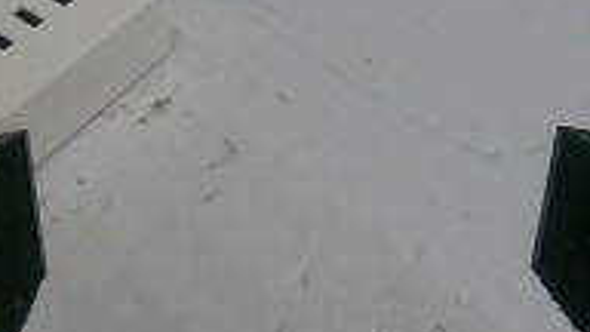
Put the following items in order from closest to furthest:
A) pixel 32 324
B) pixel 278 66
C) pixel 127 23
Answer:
pixel 32 324, pixel 127 23, pixel 278 66

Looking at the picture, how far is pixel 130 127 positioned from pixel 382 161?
0.090 meters

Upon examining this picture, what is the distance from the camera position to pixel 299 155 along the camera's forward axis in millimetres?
236

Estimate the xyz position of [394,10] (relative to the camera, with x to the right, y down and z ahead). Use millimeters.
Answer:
(41, -64, 287)

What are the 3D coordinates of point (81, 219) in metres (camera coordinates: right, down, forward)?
(-0.070, 0.018, 0.212)

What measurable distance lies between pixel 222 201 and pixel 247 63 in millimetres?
66

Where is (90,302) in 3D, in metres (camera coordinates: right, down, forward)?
(-0.062, 0.041, 0.195)

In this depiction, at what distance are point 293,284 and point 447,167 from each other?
0.072 meters

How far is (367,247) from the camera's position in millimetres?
215

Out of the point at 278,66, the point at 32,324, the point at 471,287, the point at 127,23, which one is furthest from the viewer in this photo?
the point at 278,66

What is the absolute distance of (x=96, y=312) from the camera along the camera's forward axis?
0.193m

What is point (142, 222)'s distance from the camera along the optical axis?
214 mm

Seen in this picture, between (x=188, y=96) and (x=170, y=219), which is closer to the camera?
(x=170, y=219)

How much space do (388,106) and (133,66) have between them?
3.75 inches

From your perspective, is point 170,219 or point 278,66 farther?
point 278,66

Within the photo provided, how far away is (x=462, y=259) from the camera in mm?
215

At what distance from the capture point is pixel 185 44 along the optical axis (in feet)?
0.873

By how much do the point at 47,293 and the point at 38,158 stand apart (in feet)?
0.162

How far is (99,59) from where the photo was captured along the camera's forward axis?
0.225m

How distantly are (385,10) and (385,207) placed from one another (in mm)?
100

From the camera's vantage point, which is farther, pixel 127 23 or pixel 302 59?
pixel 302 59

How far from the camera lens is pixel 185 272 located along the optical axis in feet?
0.670

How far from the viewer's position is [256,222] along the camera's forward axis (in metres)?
0.217
